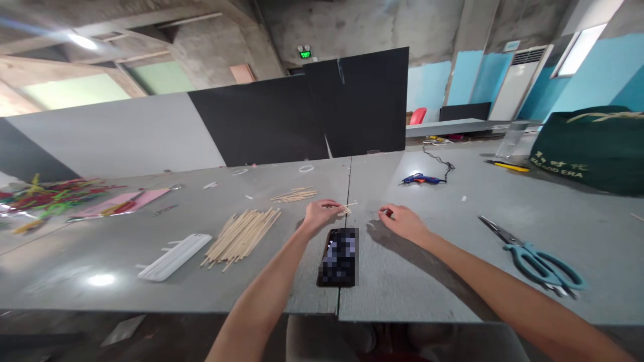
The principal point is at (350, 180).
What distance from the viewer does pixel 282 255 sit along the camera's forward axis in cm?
34.2

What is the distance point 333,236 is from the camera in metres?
0.453

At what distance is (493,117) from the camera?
12.166 feet

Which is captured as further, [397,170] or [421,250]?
[397,170]

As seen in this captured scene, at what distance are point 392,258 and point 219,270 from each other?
42.8cm

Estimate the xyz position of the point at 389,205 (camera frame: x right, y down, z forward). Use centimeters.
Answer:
(10.6, 9.1, 44.3)

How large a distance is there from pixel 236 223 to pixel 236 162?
802mm

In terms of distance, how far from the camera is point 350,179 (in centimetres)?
75.4

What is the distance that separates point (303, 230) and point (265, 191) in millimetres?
476

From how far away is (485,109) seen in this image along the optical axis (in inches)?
149.82

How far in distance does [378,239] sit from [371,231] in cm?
3.5

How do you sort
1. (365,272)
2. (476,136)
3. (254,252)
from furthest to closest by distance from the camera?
(476,136)
(254,252)
(365,272)

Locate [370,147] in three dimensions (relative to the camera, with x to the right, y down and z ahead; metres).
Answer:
(0.120, -0.259, 0.993)

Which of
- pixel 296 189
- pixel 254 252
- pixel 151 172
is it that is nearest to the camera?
pixel 254 252

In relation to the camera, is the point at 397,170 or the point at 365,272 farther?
the point at 397,170

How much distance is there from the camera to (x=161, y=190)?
93.0cm

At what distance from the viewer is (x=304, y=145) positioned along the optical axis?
0.988 metres

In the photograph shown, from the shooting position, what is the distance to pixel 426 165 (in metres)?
0.782

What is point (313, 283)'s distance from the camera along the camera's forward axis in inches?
13.76

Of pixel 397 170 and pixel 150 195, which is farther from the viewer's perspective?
pixel 150 195

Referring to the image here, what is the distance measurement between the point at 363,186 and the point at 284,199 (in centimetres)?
33.3

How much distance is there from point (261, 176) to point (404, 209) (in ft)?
2.704

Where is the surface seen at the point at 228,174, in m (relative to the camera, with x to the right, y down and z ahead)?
(-0.763, -0.051, 1.028)
